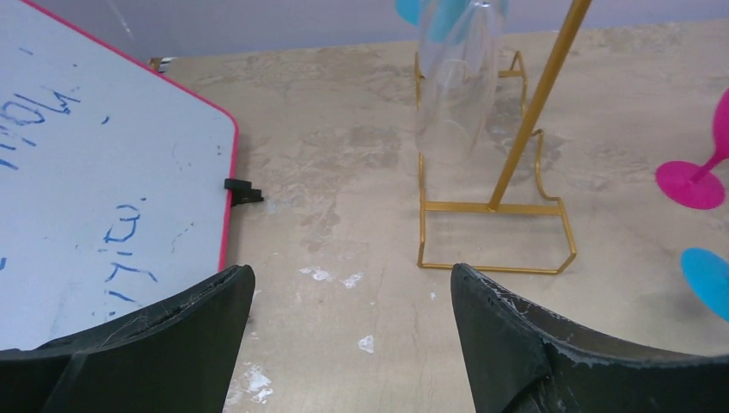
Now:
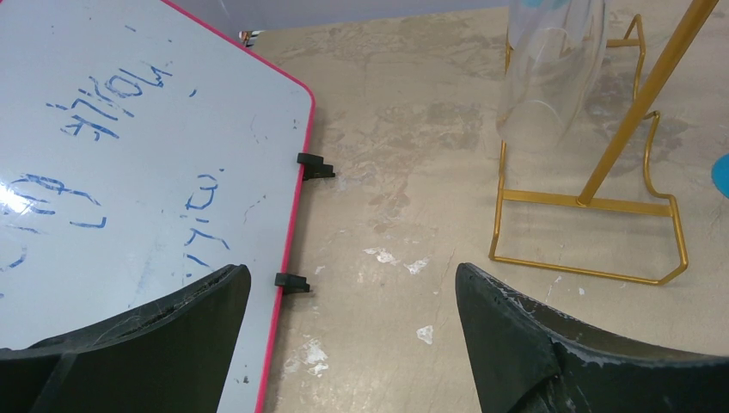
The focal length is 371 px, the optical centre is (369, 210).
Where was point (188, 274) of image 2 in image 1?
[112, 312]
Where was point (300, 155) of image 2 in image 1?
[227, 180]
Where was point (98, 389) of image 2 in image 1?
on the gripper
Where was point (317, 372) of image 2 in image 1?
[261, 398]
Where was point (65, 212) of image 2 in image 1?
out of view
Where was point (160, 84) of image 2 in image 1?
[66, 111]
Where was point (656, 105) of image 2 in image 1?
[539, 124]
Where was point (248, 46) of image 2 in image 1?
[161, 72]
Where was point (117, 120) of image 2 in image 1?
[15, 150]
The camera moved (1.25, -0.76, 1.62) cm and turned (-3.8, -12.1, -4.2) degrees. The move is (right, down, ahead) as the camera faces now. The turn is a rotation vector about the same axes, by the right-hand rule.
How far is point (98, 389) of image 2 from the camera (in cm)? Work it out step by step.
In image 1: it moves with the camera, so can't triangulate
Depth ≈ 6.6 cm
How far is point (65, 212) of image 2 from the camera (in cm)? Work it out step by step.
In image 1: out of view, so can't triangulate
Depth ≈ 28.1 cm
